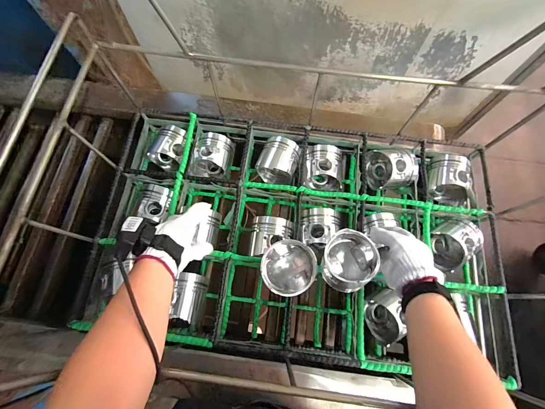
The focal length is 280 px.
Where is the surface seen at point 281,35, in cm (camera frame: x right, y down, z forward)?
(3.4, -64.2, 104.9)

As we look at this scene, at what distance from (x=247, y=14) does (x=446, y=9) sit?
0.658m

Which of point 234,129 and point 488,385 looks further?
point 234,129

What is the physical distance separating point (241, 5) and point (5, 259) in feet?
3.243

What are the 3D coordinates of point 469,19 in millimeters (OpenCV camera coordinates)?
(653, -613, 917)

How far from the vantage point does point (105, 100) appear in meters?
0.795

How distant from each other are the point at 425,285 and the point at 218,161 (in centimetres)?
46.1

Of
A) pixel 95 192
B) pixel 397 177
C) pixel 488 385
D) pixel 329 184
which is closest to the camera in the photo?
pixel 488 385

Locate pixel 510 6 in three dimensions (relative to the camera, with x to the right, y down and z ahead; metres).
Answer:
(0.750, -0.623, 0.871)

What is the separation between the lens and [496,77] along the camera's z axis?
110.6cm

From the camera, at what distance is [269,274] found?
49.6 centimetres

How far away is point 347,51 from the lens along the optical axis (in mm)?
1075

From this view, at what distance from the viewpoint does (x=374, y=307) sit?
0.560m

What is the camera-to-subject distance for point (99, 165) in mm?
749

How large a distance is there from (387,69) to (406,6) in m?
0.255

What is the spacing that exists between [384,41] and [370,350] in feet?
3.347

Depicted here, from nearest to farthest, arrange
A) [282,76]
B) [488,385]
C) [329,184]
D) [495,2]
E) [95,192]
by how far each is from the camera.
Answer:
1. [488,385]
2. [329,184]
3. [95,192]
4. [495,2]
5. [282,76]

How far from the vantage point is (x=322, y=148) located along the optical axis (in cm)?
64.3

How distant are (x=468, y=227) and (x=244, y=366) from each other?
0.540m

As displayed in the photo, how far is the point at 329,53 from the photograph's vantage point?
3.573 ft

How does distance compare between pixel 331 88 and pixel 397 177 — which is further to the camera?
pixel 331 88

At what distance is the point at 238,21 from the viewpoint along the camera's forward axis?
1009mm
